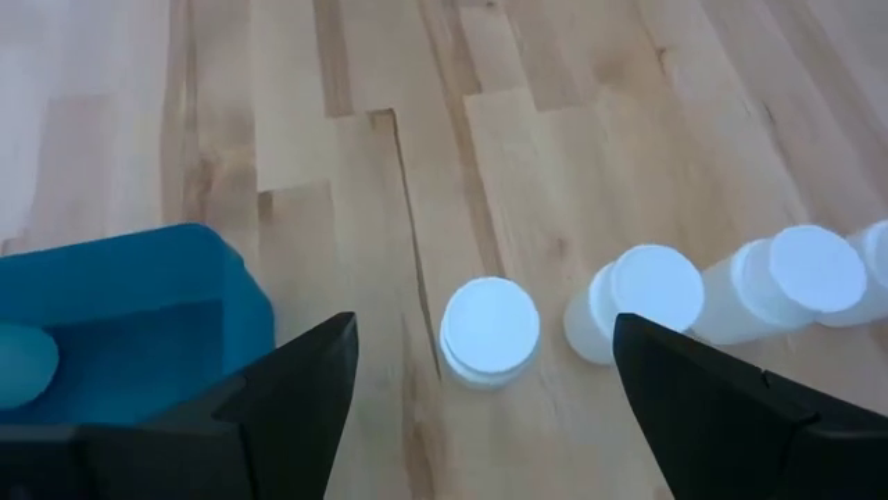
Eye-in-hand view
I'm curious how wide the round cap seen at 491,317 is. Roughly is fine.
Around 4 centimetres, I'd say.
